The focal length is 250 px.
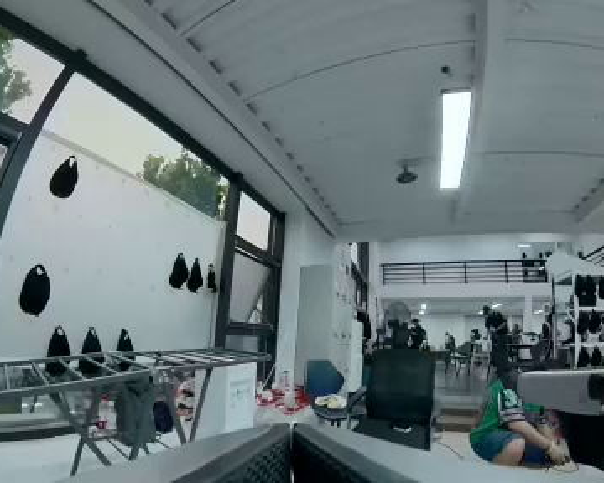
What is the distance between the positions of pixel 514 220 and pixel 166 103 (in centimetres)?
427.9

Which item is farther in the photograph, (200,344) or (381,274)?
(381,274)

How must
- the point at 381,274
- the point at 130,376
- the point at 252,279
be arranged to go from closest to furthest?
the point at 130,376 < the point at 252,279 < the point at 381,274

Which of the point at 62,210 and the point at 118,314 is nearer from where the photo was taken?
the point at 62,210

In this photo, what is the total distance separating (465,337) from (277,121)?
7571 mm

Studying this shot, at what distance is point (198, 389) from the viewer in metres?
1.275

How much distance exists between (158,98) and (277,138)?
1.140m

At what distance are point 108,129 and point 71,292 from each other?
1.062 m

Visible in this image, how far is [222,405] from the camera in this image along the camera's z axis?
1173 millimetres

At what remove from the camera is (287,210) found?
10.639ft

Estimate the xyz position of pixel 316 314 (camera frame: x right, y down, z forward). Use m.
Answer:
(0.157, 0.768, 2.610)

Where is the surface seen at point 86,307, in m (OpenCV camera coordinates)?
(-1.211, 0.318, 1.120)

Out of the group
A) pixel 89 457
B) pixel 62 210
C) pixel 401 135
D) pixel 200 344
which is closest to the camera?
pixel 89 457

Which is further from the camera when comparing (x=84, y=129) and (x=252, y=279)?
(x=252, y=279)

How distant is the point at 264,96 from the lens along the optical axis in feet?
6.599

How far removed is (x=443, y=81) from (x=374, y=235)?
2.491 m

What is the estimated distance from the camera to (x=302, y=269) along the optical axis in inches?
113.75

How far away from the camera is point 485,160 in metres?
2.357

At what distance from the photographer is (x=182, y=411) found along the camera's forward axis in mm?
1287

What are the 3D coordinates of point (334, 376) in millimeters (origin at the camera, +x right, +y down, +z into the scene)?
(312, 1212, 2077)

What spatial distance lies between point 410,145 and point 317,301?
1.839 metres

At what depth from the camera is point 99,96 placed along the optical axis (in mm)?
1348

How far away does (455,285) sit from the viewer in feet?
22.647
